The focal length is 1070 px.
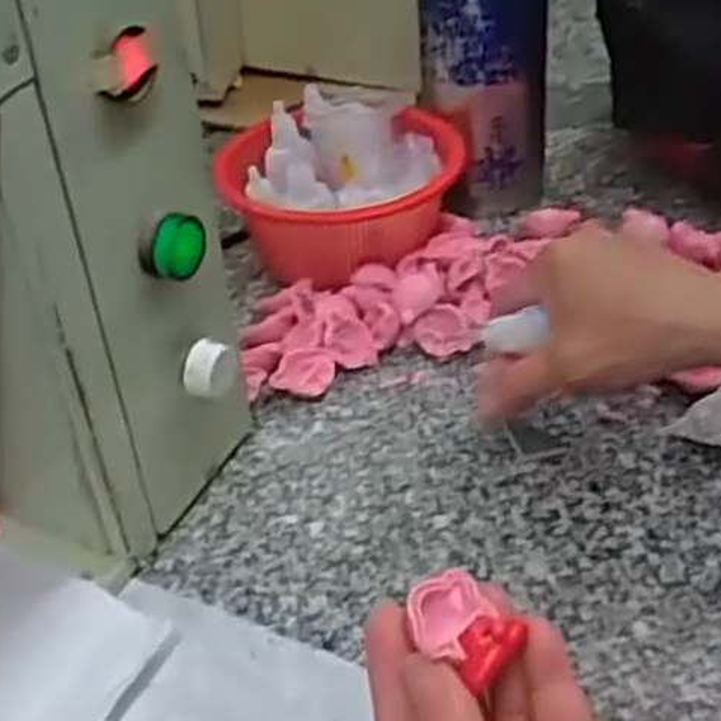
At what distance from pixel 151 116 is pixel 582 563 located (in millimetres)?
265

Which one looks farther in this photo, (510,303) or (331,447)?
(331,447)

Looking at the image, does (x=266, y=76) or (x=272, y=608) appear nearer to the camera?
(x=272, y=608)

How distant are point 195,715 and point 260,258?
0.326 meters

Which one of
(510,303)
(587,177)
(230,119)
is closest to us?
(510,303)

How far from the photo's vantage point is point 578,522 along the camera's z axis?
49.7cm

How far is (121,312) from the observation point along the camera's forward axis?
0.444 metres

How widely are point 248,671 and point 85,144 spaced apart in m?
0.221

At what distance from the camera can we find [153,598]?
1.550 ft

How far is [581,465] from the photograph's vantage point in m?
0.525

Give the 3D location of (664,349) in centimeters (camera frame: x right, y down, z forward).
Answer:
(12.7, -0.5, 45.5)

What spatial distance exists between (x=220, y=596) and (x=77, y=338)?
0.138 metres

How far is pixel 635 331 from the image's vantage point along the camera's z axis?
1.490 ft

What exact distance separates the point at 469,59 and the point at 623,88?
107 mm

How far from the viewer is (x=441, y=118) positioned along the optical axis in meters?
0.679

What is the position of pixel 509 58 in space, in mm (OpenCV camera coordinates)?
(91, -185, 651)

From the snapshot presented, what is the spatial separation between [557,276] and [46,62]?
9.30 inches

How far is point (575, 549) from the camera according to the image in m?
0.485

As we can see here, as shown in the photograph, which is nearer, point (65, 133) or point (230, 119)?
point (65, 133)

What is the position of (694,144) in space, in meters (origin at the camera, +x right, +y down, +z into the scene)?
(0.210, -0.137, 0.680)

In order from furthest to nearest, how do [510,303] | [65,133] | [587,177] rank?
[587,177], [510,303], [65,133]

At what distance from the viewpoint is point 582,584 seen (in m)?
0.468

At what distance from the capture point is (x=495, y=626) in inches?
12.56
